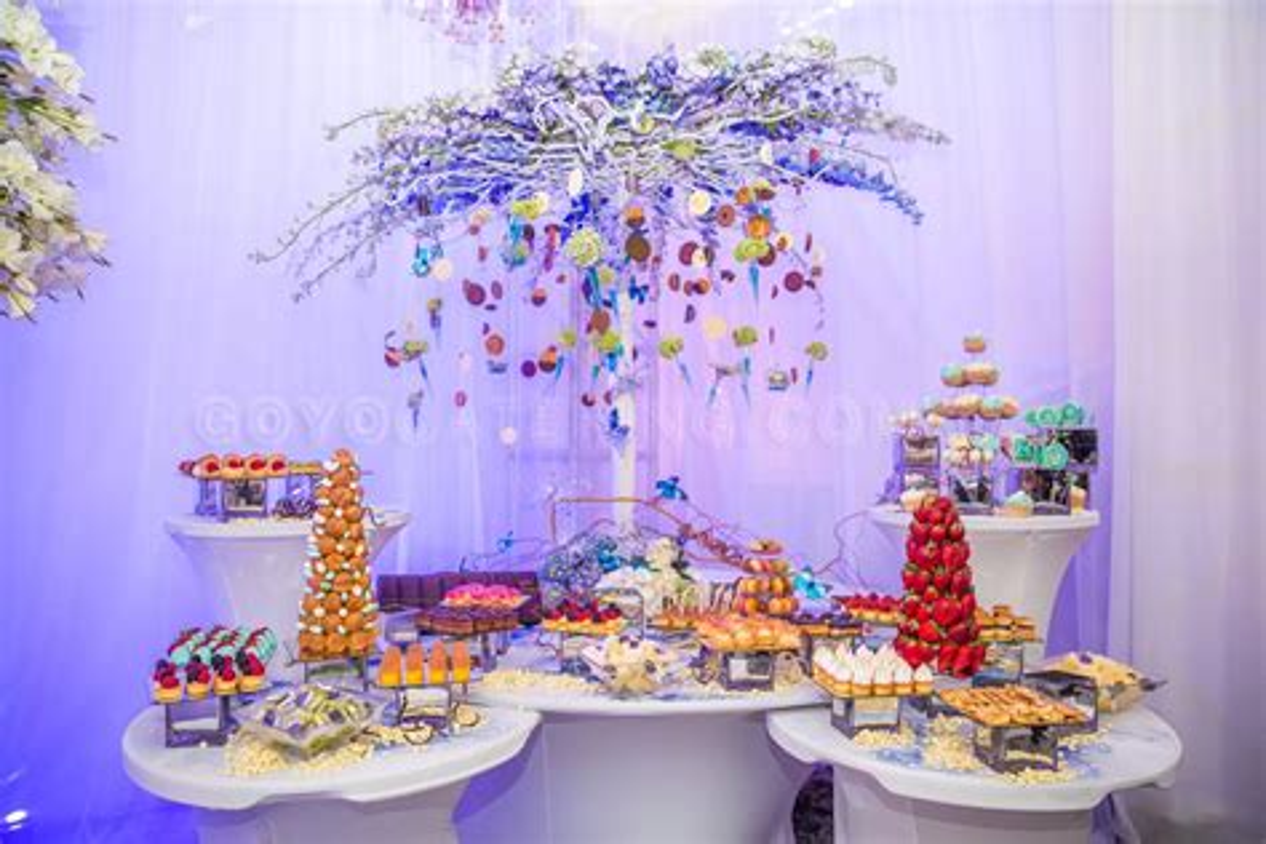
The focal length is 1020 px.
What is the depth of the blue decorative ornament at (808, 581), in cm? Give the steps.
Edges: (792, 585), (828, 585)
Real size ≈ 11.2 cm
Size in the image = 828 - 792 = 36 px
Depth = focal length * real size / size in the image = 1020 * 11.2 / 36 = 317.3 cm
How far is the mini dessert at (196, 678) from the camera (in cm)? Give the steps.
Edges: (197, 657), (198, 699)
Real size ≈ 9.1 cm
Size in the image = sqrt((198 - 197)^2 + (699 - 657)^2) = 42 px
Depth = focal length * real size / size in the image = 1020 * 9.1 / 42 = 221.0 cm
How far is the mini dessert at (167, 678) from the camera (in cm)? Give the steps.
Edges: (166, 659), (166, 704)
Real size ≈ 9.6 cm
Size in the image = 704 - 659 = 45 px
Depth = focal length * real size / size in the image = 1020 * 9.6 / 45 = 217.6 cm
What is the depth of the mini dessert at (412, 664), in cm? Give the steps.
Edges: (414, 642), (413, 686)
Real size ≈ 9.9 cm
Size in the image = sqrt((414 - 413)^2 + (686 - 642)^2) = 44 px
Depth = focal length * real size / size in the image = 1020 * 9.9 / 44 = 229.5 cm
